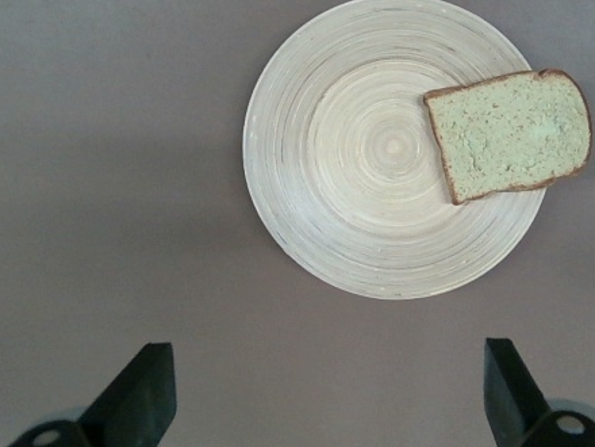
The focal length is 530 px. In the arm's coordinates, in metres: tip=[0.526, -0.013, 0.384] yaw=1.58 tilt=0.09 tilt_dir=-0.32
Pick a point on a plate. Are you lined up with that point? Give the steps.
Plate: at (363, 160)
Going straight down, the gripper lands at: (366, 148)
Gap right in the image: about -0.003 m
Gap up in the image: about -0.012 m
Image right, in the arm's axes = (cos(yaw), sin(yaw)) = (cos(1.58), sin(1.58)) = (-0.009, 1.000)
Image up, in the arm's axes = (-sin(yaw), cos(yaw)) = (-1.000, -0.009)
Move = gap right * image right + gap up * image up = -0.003 * (-0.009, 1.000) + (-0.012) * (-1.000, -0.009) = (0.012, -0.003) m
Target = tip + move = (0.526, -0.013) + (0.012, -0.003) = (0.538, -0.016) m
Distance to move = sqrt(0.012^2 + (-0.003)^2) = 0.012 m
Lined up (within 0.02 m)? 0.012 < 0.02, so yes
